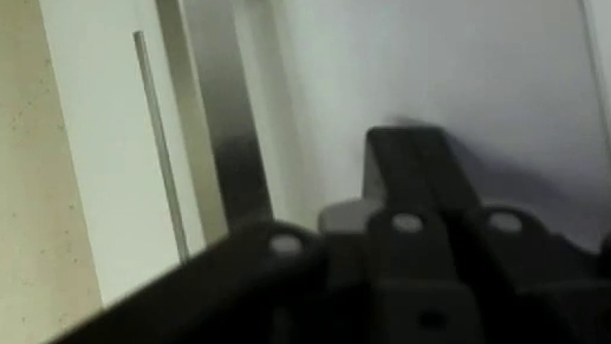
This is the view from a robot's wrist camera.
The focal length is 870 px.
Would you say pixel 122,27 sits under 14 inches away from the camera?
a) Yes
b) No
b
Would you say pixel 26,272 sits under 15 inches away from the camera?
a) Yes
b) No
b
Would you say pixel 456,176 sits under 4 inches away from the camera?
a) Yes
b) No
b
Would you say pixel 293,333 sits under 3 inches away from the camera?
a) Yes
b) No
b
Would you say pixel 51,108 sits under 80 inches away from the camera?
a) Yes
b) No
a
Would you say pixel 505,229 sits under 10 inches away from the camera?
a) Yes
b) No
a
